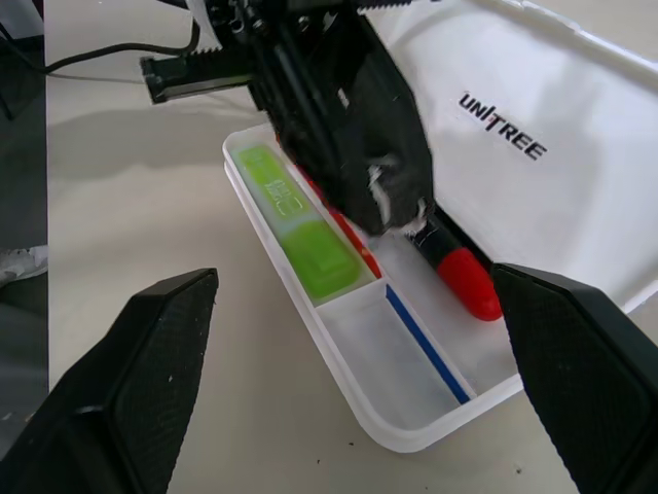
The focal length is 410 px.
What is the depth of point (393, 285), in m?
0.174
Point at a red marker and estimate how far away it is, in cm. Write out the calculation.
Pixel: (453, 261)
Opposite edges: (445, 282), (474, 258)
Span in pixels = sqrt((474 - 445)^2 + (282 - 258)^2) = 38 px
Physical span: about 1.6 cm
Depth = focal length * physical span / span in pixels = 410 * 1.6 / 38 = 17.3 cm
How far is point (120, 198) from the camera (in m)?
0.228
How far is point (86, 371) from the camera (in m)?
0.060
